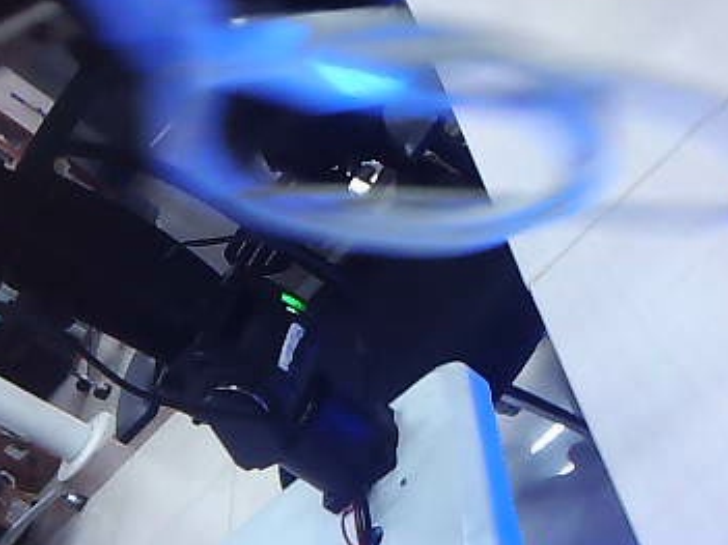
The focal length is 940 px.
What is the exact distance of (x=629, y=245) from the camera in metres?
0.508

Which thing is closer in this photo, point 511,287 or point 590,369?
point 590,369

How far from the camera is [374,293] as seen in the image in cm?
156.7

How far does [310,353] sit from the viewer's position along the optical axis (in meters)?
0.539

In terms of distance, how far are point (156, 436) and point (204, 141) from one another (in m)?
3.397

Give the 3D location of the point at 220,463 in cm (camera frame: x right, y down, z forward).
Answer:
(-41.7, 56.2, 286.7)

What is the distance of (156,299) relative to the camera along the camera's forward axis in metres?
0.509

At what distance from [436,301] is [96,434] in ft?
8.623

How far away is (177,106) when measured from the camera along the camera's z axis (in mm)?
183

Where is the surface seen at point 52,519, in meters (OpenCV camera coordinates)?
(-1.151, 0.919, 3.713)

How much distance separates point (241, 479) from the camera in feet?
8.789

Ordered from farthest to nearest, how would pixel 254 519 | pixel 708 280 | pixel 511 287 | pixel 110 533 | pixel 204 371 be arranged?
1. pixel 110 533
2. pixel 511 287
3. pixel 254 519
4. pixel 204 371
5. pixel 708 280

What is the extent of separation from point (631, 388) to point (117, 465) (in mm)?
3408

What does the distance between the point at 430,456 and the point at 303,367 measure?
9.1cm

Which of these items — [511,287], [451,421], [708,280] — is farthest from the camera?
[511,287]

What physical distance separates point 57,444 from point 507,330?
2850mm

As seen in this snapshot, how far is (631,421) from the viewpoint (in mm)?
426

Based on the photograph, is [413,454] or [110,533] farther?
[110,533]

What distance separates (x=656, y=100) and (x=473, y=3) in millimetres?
437

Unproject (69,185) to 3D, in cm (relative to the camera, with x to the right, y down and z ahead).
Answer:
(-15.3, -4.6, 51.4)

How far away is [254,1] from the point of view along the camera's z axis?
0.641 ft

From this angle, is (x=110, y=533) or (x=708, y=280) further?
(x=110, y=533)

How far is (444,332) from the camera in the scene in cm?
132.3
